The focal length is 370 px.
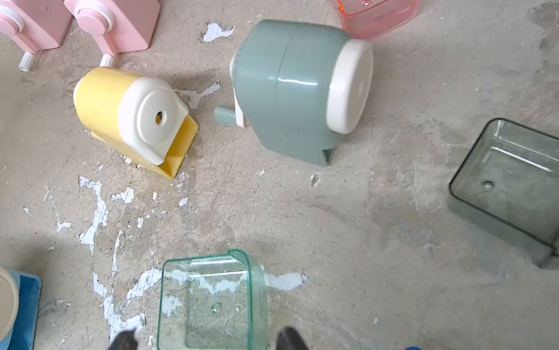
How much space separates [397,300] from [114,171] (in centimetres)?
23.2

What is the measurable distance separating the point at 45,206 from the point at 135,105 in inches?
6.87

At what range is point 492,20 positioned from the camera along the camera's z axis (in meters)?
0.279

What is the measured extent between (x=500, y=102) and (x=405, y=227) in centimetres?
9.4

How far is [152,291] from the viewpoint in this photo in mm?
265

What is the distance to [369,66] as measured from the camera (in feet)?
0.723

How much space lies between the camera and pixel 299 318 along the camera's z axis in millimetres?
239

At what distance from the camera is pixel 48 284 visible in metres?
0.286

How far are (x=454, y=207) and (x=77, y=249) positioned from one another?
0.892 feet

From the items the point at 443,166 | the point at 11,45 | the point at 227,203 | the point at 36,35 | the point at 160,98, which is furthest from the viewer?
the point at 11,45

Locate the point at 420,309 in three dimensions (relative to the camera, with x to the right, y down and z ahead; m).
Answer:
(0.072, 0.066, 0.229)

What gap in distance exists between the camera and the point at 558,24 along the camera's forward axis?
0.268 m

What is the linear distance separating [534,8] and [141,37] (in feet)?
1.000

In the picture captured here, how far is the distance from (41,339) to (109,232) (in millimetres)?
90

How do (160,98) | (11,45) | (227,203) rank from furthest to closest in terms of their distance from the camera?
(11,45) > (227,203) > (160,98)

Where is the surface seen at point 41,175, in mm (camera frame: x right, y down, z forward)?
(-235, 2, 331)

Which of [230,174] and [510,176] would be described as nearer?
[510,176]

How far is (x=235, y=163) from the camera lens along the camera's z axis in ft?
0.937

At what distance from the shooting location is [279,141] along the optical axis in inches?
9.87

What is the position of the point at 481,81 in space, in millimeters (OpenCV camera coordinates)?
(124, -57, 265)

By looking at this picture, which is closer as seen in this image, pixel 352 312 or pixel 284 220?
pixel 352 312

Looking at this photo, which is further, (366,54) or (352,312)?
(352,312)

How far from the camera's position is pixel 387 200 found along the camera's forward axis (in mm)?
252
